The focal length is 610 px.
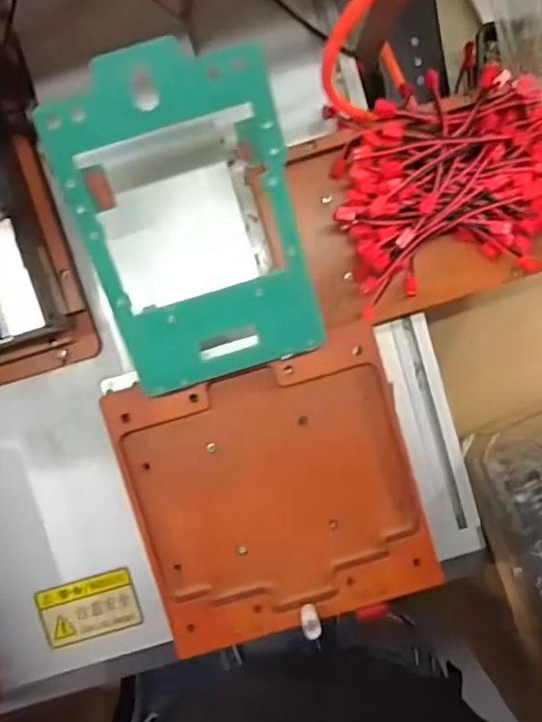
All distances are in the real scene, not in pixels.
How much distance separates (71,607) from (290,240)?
0.354 meters

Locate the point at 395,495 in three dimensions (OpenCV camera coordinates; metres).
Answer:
(0.091, 0.098, 0.441)

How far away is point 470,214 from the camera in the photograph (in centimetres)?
44.5

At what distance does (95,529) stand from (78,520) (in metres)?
0.017

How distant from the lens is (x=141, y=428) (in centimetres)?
43.3

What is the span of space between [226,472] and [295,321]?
0.425ft

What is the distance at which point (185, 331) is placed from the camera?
404 millimetres

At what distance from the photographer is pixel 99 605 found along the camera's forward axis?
0.499 meters

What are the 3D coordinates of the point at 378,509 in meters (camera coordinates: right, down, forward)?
(0.078, 0.109, 0.444)

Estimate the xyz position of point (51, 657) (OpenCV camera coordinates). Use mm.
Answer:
(-181, 244, 495)

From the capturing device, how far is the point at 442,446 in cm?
49.6

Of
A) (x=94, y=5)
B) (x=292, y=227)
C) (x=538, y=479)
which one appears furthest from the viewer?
(x=538, y=479)

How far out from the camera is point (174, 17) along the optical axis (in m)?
0.441

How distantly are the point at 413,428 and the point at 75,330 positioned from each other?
281mm

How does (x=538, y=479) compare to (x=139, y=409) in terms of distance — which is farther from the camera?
(x=538, y=479)

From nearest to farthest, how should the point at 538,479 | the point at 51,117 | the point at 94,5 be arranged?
the point at 51,117 → the point at 94,5 → the point at 538,479

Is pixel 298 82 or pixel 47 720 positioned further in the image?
pixel 47 720

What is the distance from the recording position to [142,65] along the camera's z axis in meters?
0.337

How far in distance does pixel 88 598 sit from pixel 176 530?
11.8 cm

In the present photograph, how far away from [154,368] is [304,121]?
231mm

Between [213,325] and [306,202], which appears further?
[306,202]

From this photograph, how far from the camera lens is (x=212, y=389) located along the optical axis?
1.421 feet

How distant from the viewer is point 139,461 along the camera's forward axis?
438mm
